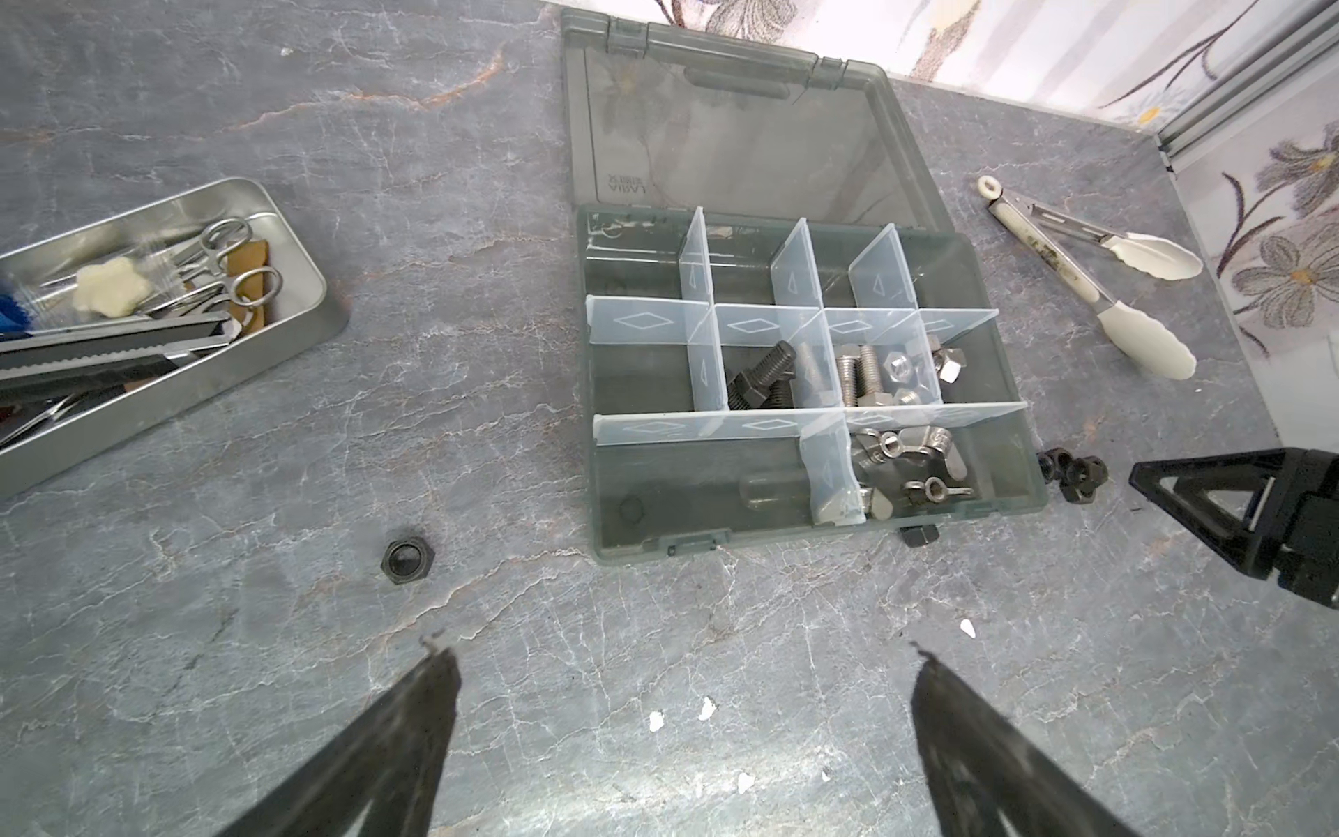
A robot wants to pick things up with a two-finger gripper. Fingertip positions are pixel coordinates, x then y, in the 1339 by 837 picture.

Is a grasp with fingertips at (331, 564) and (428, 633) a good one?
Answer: No

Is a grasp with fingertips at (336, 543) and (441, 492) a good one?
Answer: No

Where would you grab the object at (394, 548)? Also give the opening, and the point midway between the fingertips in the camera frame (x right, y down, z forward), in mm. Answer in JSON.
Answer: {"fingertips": [[401, 607], [421, 515]], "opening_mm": 44, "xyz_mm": [-144, 72, 246]}

